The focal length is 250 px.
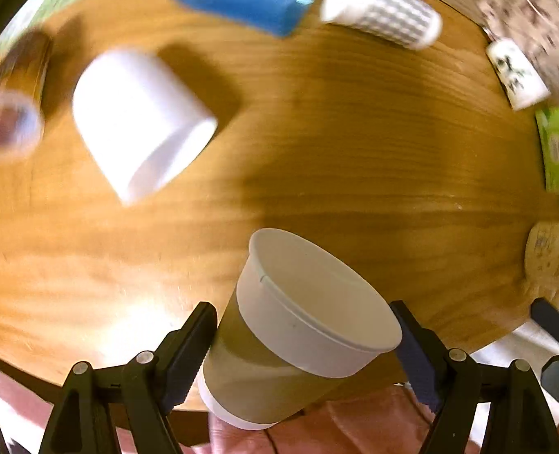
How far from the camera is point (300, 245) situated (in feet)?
0.33

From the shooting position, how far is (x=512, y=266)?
199 millimetres

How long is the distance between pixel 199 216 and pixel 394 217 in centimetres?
13.4

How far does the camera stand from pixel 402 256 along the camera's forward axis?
6.79 inches

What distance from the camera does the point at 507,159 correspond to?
18.7 centimetres

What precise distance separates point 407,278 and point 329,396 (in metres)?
0.12

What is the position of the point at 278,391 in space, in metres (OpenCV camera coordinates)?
(-0.001, 0.059, 0.077)

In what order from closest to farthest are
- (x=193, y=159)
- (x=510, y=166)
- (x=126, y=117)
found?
(x=126, y=117), (x=193, y=159), (x=510, y=166)

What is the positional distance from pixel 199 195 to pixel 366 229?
0.11 meters

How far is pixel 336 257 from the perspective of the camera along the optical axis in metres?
0.17

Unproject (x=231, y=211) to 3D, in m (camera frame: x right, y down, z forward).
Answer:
(-0.030, -0.010, 0.153)

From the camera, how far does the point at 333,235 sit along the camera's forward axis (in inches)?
6.43

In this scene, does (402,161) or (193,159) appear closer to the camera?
(193,159)

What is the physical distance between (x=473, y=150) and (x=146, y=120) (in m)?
0.26

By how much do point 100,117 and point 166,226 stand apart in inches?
3.11

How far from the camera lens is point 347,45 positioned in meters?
0.15

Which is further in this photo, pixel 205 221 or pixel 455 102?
pixel 455 102

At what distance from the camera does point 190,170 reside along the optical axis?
147 mm

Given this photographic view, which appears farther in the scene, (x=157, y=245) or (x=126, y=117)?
(x=157, y=245)

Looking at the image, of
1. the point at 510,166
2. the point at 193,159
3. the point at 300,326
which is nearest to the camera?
the point at 300,326

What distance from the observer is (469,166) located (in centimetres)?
17.7

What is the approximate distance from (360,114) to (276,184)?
79 mm

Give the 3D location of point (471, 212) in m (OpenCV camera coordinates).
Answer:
(0.174, -0.015, 0.181)
